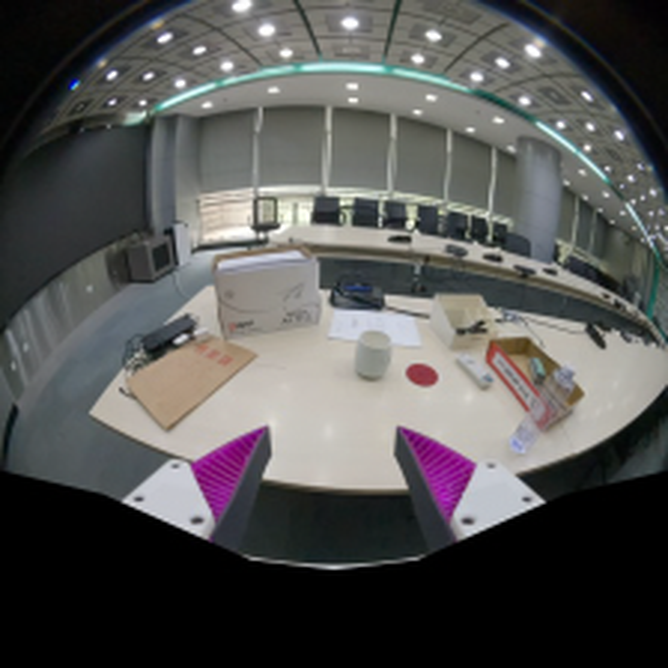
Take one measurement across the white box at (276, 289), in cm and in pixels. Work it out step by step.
Real span ~ 29.5 cm
Edges: (218, 298), (316, 284)
Apparent span = sqrt((316 - 218)**2 + (298 - 284)**2) = 99 px
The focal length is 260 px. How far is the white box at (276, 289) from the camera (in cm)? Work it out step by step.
Depth = focal length * real span / apparent span = 260 * 29.5 / 99 = 77.5 cm
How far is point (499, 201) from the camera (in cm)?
497.8
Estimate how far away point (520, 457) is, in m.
0.42
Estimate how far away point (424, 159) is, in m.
4.47
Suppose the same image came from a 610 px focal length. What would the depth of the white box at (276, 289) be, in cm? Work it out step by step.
Depth = focal length * real span / apparent span = 610 * 29.5 / 99 = 181.8 cm
